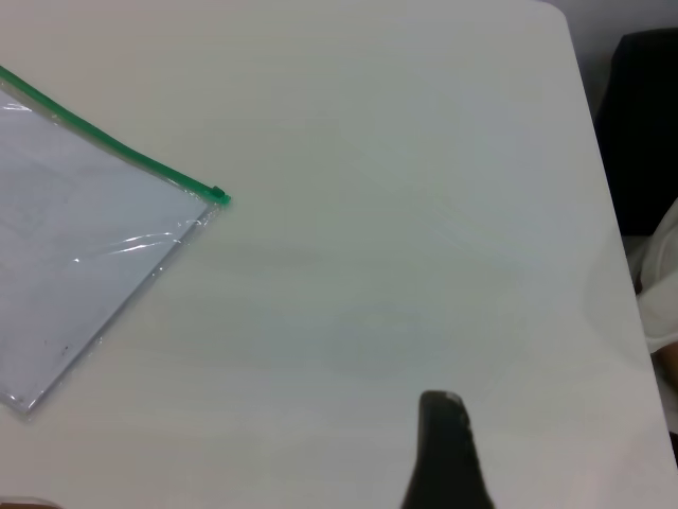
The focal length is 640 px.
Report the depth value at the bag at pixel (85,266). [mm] 521
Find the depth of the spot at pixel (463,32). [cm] 70
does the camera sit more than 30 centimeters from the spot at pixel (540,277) yes
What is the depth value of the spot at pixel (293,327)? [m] 0.51
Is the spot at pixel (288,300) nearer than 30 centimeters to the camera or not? no
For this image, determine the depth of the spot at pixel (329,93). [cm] 64
